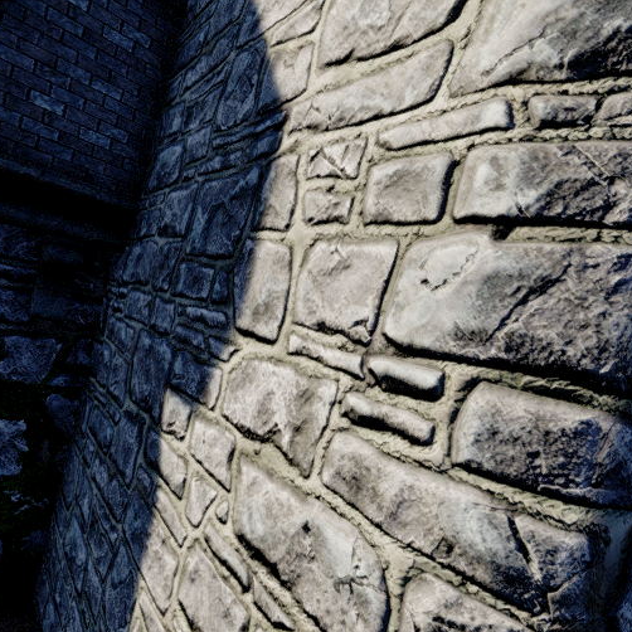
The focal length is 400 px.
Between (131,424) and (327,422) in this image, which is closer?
(327,422)

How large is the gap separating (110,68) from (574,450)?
15.5ft

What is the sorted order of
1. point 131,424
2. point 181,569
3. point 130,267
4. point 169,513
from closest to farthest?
point 181,569, point 169,513, point 131,424, point 130,267

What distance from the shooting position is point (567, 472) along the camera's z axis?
1.10 metres

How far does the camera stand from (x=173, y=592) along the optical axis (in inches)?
89.6

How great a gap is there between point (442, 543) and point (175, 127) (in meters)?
3.87

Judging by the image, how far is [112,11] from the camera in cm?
385

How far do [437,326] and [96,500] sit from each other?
3596 mm

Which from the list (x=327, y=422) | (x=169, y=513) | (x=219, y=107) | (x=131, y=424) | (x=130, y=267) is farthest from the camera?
(x=130, y=267)

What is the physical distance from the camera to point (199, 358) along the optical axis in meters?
2.55

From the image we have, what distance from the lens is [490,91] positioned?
132 centimetres

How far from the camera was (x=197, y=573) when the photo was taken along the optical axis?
2.12 meters

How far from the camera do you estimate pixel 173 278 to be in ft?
10.3

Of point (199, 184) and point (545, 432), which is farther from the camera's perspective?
point (199, 184)

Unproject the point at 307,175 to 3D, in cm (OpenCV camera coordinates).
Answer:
(-4, -70, 201)

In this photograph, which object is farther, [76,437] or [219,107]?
[76,437]

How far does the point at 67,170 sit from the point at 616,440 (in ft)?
14.7

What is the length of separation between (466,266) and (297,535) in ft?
4.03

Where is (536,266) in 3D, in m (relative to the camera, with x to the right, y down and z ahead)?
(0.66, -0.15, 1.19)

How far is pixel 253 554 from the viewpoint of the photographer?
1800mm

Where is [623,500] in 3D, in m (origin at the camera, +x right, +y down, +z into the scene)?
(0.89, 0.53, 1.14)

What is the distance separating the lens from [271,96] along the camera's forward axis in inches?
96.7

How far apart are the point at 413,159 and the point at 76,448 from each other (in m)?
4.54
